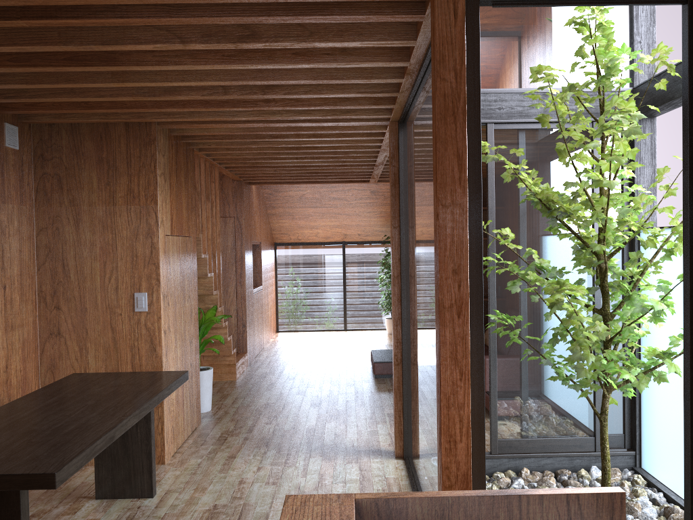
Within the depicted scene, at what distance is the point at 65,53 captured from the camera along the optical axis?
8.97 feet

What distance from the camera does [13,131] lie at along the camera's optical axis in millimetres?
3774

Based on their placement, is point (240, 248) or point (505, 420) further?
point (240, 248)

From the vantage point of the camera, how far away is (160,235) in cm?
404

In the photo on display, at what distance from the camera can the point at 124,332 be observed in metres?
4.05

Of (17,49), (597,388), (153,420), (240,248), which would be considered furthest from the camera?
(240,248)

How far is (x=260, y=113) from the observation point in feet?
12.7

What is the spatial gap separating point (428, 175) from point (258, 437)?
2.77 metres

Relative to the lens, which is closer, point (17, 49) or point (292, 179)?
point (17, 49)

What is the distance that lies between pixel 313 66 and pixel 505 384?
8.28 ft

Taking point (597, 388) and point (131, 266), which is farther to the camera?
point (131, 266)

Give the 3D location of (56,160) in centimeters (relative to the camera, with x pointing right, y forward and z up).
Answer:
(-200, 401, 69)

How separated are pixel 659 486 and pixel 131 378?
332 centimetres

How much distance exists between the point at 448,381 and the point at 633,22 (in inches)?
129

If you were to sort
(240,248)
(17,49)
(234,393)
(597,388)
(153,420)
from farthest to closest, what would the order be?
(240,248) > (234,393) > (153,420) > (597,388) > (17,49)

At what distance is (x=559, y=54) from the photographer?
13.4ft

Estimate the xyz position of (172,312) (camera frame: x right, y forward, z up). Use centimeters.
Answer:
(-132, 431, -35)

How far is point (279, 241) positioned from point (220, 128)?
606cm

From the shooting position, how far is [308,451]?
168 inches

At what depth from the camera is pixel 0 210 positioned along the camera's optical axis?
3.63 metres

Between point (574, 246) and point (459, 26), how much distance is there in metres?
1.87

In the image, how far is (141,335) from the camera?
405 centimetres

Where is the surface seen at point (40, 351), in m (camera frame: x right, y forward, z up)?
(-2.12, 4.04, -0.59)
